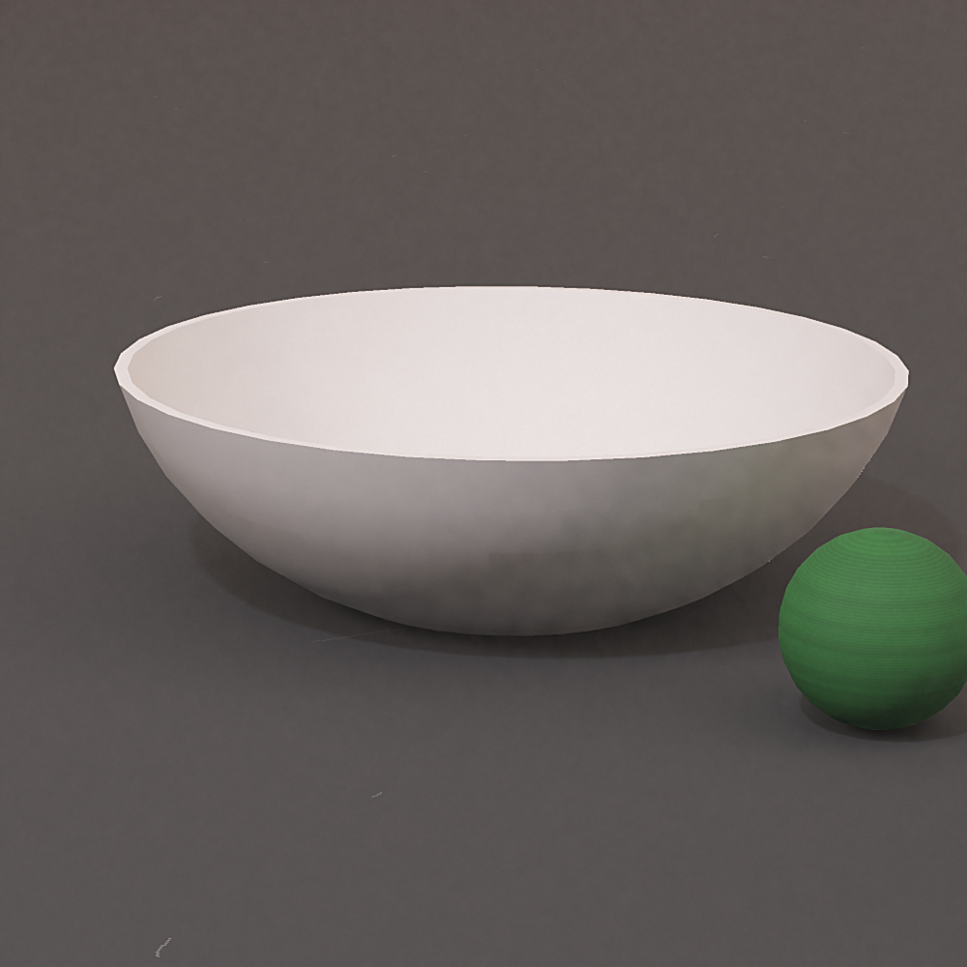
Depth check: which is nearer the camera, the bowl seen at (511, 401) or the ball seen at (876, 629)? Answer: the ball
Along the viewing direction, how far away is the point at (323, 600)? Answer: about 66.5 cm
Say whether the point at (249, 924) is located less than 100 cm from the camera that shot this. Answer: yes
